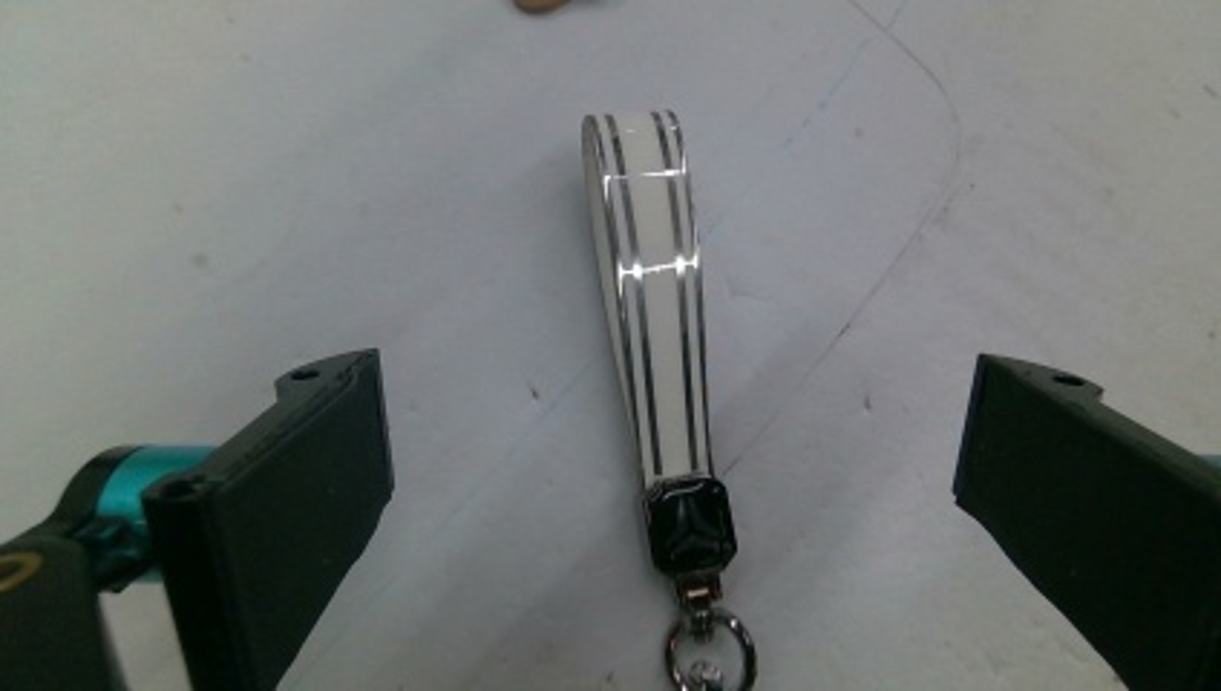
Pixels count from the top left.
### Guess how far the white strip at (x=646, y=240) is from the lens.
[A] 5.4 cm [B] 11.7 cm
B

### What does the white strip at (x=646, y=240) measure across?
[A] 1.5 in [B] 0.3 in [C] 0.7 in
C

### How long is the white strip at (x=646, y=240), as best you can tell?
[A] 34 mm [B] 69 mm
B

